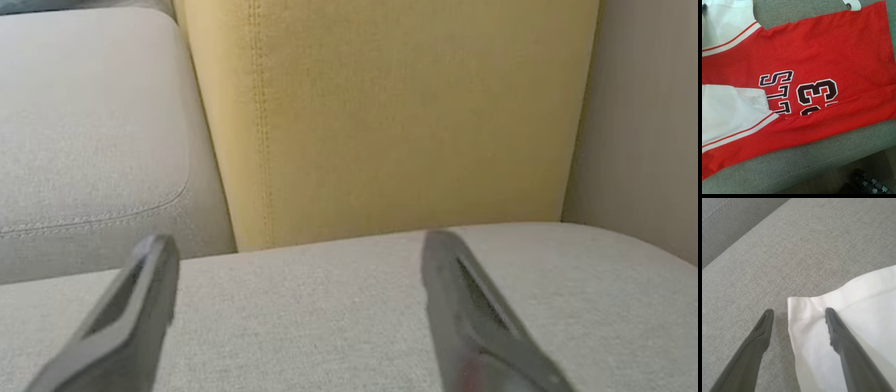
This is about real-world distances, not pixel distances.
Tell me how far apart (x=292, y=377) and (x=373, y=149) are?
24.5 cm

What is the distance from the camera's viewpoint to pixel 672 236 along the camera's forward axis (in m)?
0.491

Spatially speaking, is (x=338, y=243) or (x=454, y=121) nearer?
(x=338, y=243)

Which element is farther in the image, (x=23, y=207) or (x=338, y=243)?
(x=23, y=207)

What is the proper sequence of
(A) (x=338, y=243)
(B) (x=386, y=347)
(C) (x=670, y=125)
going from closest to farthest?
(B) (x=386, y=347), (A) (x=338, y=243), (C) (x=670, y=125)

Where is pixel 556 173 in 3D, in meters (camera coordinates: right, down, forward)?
(0.182, -0.019, 0.557)

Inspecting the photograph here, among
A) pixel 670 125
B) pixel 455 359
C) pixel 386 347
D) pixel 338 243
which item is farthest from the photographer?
pixel 670 125

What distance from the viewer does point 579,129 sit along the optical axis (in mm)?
575

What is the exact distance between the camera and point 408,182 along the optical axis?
0.504 meters

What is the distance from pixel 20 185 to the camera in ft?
1.734

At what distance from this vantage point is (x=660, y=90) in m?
0.485

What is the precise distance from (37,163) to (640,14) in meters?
0.543

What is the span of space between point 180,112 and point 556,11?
46.4 centimetres

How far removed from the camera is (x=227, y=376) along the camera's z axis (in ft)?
0.904

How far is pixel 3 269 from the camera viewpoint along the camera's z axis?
19.23 inches

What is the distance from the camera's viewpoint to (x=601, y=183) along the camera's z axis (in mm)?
555

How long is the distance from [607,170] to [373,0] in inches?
10.25

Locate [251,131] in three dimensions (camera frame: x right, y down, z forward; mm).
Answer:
(-80, -52, 490)

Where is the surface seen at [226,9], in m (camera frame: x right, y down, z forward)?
(-0.095, -0.144, 0.461)

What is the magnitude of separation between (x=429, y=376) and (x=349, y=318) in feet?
0.190

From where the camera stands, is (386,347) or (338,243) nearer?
(386,347)

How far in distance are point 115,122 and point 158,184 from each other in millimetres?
145

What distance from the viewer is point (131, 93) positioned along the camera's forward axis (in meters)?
0.766
